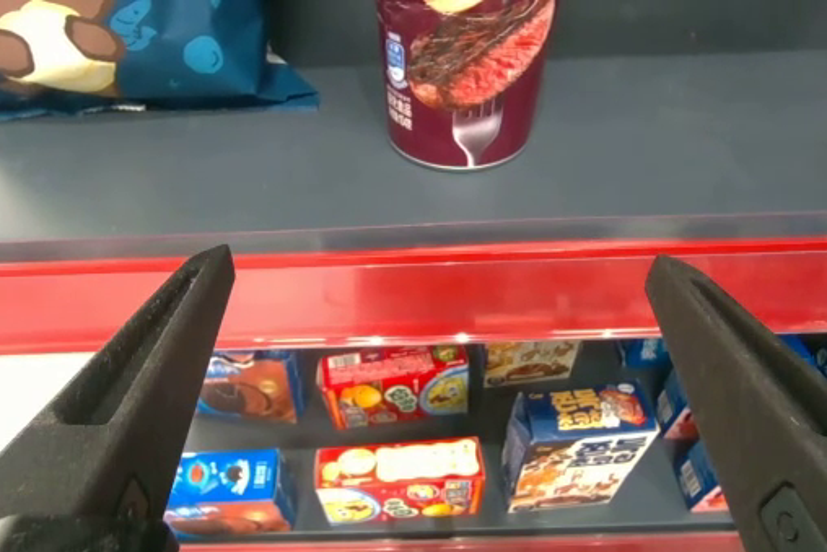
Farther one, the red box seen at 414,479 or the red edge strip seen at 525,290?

The red box.

